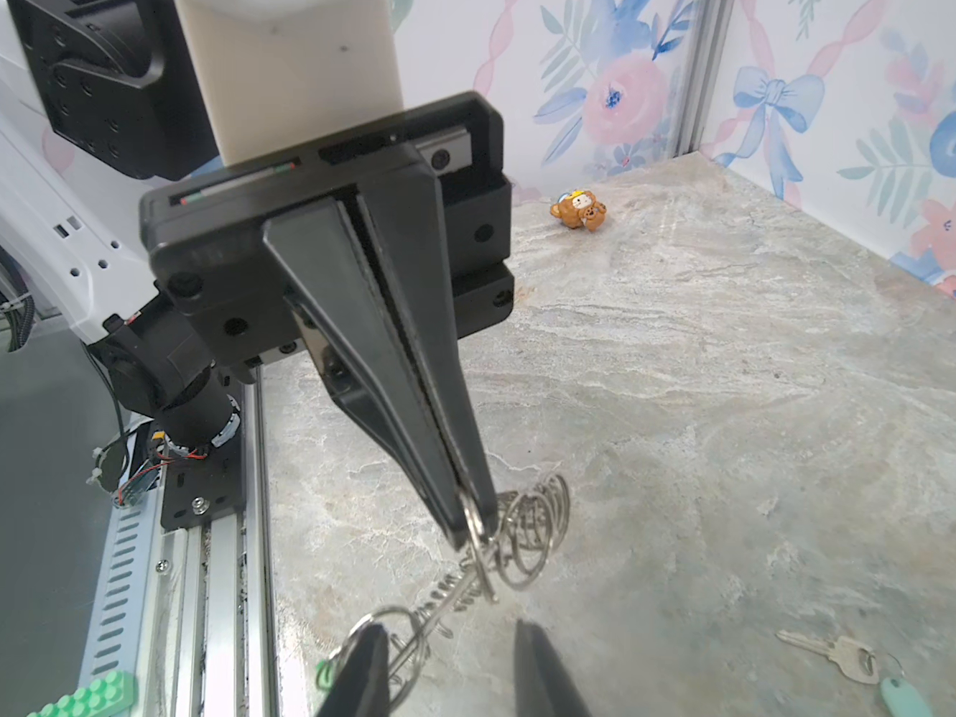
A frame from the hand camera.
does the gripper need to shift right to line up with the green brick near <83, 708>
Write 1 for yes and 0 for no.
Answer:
0
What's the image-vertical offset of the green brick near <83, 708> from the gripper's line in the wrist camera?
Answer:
0.234 metres down
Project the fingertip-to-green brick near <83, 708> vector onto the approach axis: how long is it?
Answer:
0.126 metres
